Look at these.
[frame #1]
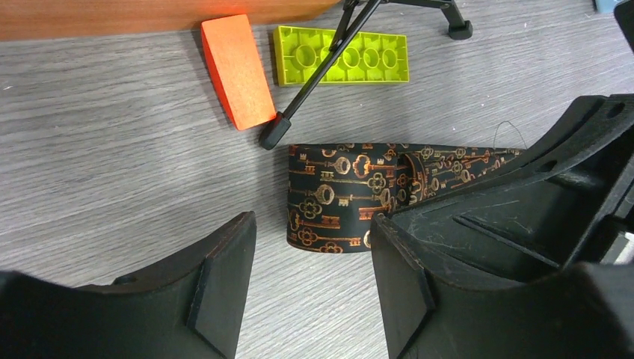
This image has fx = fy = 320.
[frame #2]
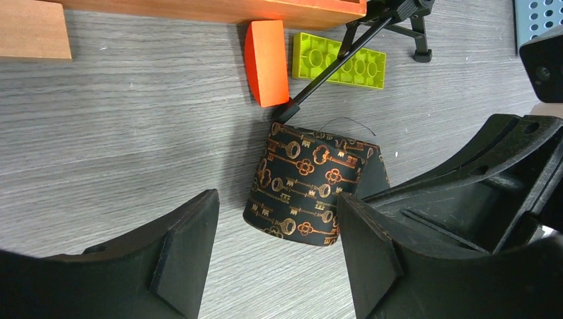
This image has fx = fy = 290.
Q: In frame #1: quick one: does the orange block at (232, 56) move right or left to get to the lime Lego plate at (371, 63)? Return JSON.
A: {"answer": "right"}
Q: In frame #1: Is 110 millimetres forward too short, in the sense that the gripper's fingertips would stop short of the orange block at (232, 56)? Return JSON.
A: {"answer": false}
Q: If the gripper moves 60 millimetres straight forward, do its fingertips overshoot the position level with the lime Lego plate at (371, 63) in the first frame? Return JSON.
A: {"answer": false}
